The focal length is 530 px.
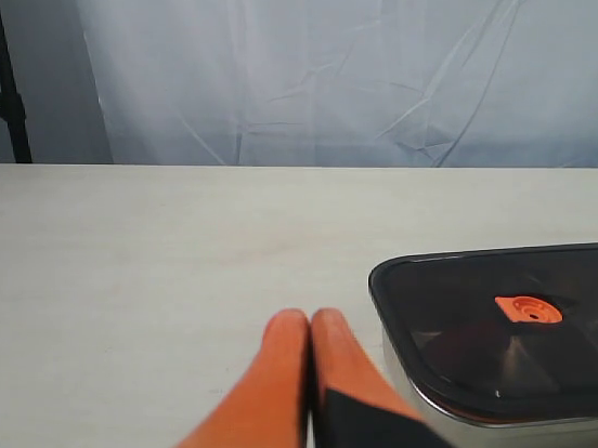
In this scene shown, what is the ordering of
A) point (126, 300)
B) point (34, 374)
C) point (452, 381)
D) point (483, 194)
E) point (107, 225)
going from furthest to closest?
point (483, 194), point (107, 225), point (126, 300), point (34, 374), point (452, 381)

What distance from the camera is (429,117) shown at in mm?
718

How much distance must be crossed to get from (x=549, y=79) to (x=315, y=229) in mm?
390

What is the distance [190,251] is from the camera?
1.696ft

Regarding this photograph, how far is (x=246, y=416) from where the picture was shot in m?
0.076

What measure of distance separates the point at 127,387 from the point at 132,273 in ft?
0.459

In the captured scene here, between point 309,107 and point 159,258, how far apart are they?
32.1 centimetres

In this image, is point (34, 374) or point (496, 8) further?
point (496, 8)

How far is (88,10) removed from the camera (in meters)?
0.693

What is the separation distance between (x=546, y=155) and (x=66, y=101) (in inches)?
26.76

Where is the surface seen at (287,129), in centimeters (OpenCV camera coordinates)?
(-1.6, -13.2, 73.9)

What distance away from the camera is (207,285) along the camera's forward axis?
18.49 inches

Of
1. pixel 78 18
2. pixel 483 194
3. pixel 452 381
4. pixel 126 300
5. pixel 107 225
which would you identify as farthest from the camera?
pixel 78 18

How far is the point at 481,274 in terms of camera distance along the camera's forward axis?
0.359m

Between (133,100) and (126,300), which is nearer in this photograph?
(126,300)

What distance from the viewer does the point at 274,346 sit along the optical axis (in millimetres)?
98

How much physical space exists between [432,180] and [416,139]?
9.8 cm

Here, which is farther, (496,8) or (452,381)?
(496,8)

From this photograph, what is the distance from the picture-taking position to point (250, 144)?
75.6 cm

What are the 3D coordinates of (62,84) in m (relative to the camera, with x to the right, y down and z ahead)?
(-0.331, -0.195, 0.749)

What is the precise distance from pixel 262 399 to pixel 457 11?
0.670m

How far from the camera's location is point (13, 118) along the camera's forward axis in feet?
2.463

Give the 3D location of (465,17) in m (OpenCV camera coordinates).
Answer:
(0.205, -0.255, 0.655)
